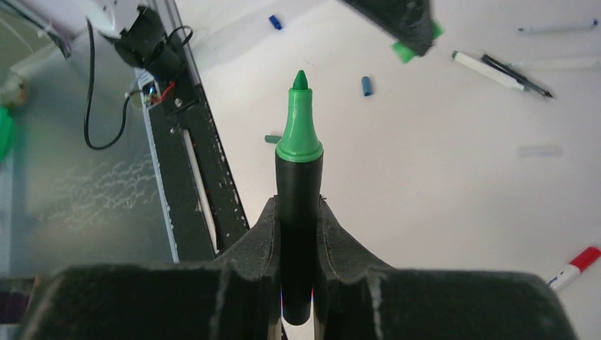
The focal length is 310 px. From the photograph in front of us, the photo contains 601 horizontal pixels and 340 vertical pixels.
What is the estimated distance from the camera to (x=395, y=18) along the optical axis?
18.4 centimetres

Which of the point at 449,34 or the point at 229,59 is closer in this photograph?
the point at 449,34

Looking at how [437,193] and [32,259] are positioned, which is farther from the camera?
[32,259]

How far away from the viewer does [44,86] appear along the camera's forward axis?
72.9cm

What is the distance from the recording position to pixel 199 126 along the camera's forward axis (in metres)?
0.545

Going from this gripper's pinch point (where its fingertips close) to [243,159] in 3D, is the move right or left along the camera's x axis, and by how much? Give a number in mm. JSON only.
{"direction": "left", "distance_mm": 95}

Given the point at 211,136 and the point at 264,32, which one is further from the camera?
the point at 264,32

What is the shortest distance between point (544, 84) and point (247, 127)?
0.430 m

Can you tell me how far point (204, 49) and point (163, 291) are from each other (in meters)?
0.658

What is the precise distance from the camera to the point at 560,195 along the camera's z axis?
1.155ft

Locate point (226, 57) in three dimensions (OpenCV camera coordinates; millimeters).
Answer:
(-147, -218, 586)

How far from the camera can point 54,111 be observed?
0.683 meters

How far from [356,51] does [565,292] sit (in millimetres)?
420

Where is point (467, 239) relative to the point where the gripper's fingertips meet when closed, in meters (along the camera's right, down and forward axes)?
(0.199, 0.066, 0.215)

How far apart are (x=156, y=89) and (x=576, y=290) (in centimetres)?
70.9

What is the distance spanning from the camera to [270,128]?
0.500 m

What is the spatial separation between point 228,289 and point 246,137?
1.575 ft

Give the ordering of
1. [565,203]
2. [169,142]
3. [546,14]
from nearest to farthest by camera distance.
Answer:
1. [565,203]
2. [546,14]
3. [169,142]

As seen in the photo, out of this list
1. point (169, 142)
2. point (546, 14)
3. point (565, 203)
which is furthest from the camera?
point (169, 142)

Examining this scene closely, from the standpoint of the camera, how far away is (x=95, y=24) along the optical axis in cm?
44.4

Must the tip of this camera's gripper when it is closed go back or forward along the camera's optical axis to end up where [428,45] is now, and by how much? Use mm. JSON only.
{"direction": "forward", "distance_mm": 43}

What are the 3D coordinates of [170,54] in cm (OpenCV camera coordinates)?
(-24.3, -21.3, 55.7)

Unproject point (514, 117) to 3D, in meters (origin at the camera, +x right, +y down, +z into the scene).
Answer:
(0.277, -0.069, 0.396)

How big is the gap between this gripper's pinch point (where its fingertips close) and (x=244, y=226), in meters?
0.322

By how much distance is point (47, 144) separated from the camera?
65.2 cm

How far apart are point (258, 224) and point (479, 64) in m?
0.446

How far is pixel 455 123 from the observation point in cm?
41.6
